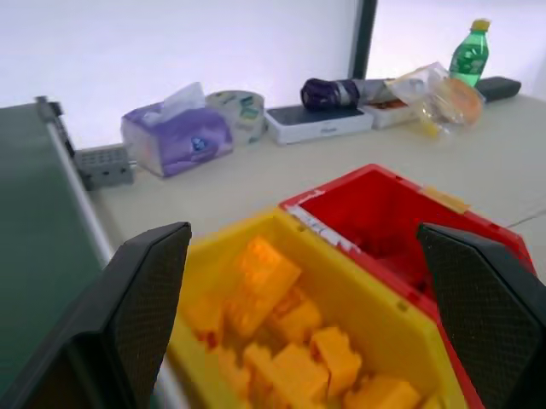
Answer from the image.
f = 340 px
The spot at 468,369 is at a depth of 7.7 centimeters.
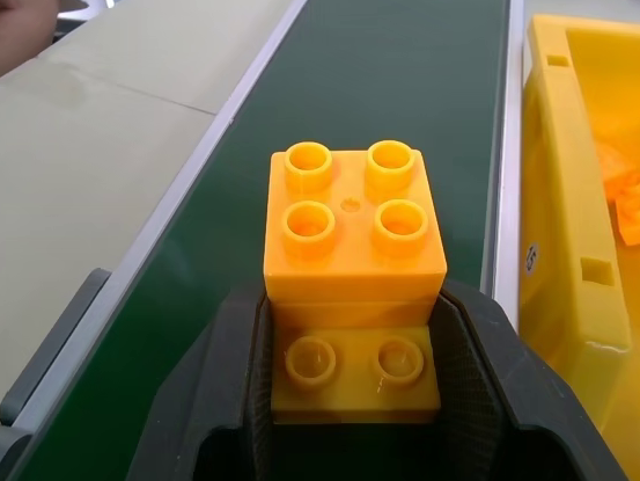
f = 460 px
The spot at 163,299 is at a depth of 10.5 centimeters.
